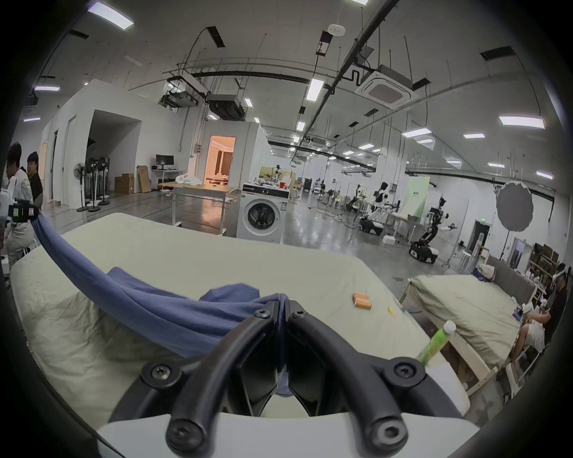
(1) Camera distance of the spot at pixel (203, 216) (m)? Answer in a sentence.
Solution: The camera is 3.16 m from the spot at pixel (203, 216).
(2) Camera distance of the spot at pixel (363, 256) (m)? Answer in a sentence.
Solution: The camera is 2.74 m from the spot at pixel (363, 256).
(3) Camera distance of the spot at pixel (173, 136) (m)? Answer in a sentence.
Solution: The camera is 4.93 m from the spot at pixel (173, 136).
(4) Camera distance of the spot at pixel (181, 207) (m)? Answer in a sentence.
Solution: The camera is 3.43 m from the spot at pixel (181, 207).
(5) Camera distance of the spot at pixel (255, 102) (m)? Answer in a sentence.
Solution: The camera is 7.34 m from the spot at pixel (255, 102).
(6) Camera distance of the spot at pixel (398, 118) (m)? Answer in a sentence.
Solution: The camera is 5.14 m from the spot at pixel (398, 118).
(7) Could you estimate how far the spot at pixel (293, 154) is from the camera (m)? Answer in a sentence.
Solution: That's 7.69 m.
